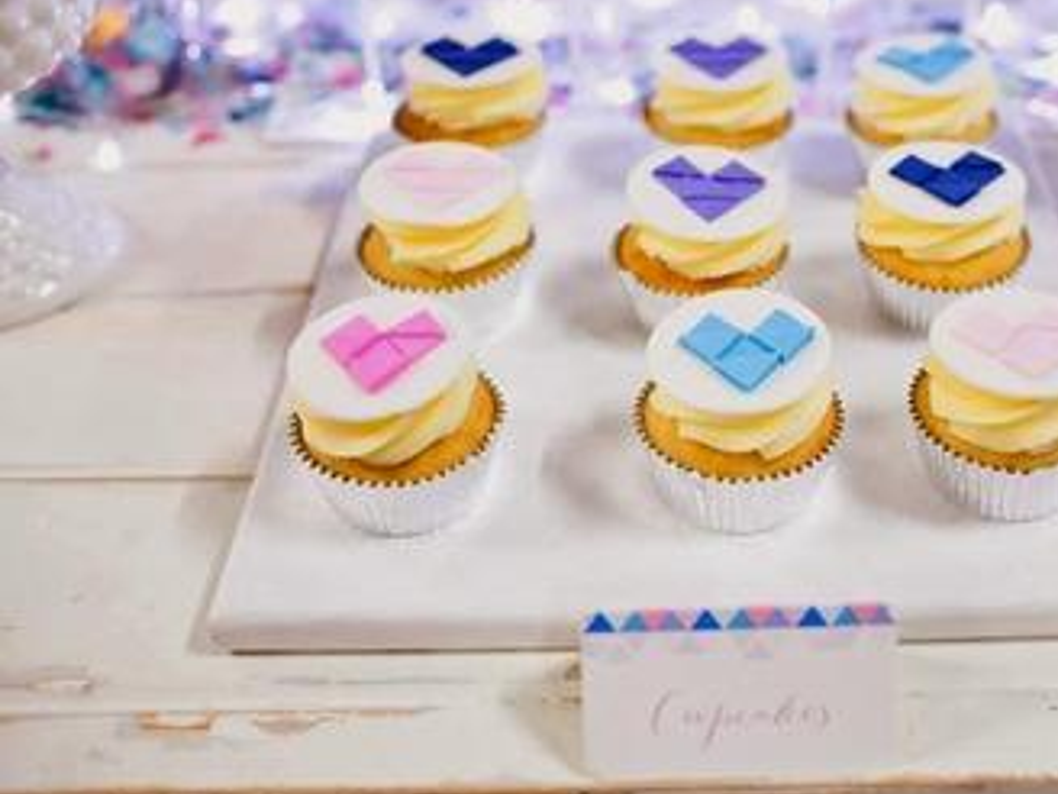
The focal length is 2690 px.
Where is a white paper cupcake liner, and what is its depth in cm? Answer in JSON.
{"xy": [408, 498], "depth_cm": 85.0}
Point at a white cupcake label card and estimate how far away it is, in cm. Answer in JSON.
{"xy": [740, 692], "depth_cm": 79.6}
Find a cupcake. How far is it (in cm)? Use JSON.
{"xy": [740, 408], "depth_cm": 83.9}
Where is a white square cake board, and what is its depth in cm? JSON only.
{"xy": [617, 518], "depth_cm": 87.3}
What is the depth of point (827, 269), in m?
0.989
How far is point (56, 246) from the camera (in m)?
1.004
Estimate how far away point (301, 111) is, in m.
1.120
